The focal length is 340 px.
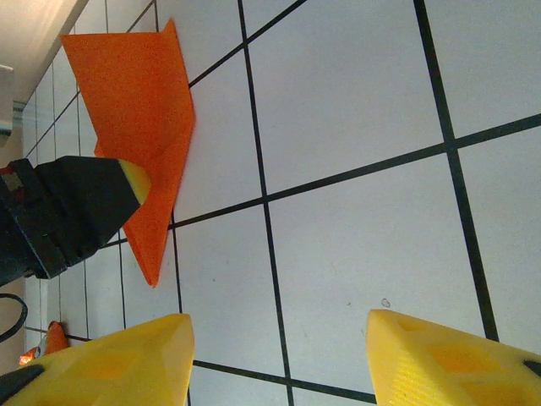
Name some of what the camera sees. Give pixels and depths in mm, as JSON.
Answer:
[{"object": "plane", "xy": [135, 93], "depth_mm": 264}]

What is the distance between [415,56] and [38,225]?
0.205 m

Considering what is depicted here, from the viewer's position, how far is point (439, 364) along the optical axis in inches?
2.67

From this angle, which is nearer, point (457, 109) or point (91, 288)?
point (457, 109)

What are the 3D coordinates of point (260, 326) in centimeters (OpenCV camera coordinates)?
(-0.5, 6.9, 19.3)

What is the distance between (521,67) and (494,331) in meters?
0.092

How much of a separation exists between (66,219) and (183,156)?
3.51 inches

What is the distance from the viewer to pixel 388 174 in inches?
5.67

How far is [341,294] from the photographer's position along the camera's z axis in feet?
0.519

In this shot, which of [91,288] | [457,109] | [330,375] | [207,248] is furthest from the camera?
[91,288]

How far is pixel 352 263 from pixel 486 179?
6.5cm

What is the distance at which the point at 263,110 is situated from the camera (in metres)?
0.196

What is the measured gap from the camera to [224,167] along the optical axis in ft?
0.718

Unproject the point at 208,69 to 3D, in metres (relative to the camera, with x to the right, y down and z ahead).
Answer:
(-0.044, -0.096, 0.234)

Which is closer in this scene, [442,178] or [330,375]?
[442,178]

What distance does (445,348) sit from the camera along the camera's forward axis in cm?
6.9

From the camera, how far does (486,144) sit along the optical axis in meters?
0.119

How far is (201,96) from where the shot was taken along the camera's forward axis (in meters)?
0.238
